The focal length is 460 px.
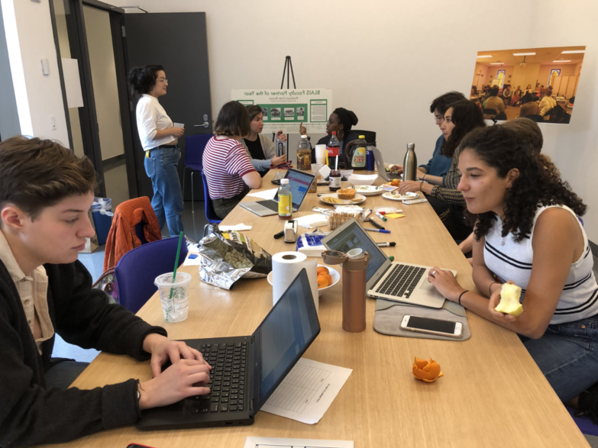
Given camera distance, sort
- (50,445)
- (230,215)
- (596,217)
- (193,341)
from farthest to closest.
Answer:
1. (596,217)
2. (230,215)
3. (193,341)
4. (50,445)

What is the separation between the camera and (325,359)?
1.09 m

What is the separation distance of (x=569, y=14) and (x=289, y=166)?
9.81 ft

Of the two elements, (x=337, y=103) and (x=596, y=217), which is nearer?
(x=596, y=217)

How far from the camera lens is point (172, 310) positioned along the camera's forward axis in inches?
51.2

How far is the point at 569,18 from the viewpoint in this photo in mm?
4243

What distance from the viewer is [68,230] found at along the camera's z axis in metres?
0.98

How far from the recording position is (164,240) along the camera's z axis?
1.89 meters

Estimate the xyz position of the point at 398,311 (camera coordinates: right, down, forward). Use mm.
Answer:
(284, 252, 1311)

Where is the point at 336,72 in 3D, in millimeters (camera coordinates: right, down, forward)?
(455, -1846, 5549)

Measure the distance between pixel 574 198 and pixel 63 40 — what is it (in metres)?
4.90

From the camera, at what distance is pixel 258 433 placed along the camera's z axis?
2.87 feet

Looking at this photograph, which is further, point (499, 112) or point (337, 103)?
point (337, 103)

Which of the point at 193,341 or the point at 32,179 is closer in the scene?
the point at 32,179

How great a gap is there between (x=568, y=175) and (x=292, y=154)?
306 cm

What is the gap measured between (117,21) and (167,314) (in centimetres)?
502

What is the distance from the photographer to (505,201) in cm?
144

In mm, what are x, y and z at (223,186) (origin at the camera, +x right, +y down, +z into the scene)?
(-545, -270, 3304)

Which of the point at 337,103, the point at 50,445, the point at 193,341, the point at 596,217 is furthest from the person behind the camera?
the point at 337,103

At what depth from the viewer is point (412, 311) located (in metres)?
1.31

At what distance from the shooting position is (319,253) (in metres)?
1.78

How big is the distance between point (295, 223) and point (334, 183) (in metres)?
1.05

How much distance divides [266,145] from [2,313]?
143 inches
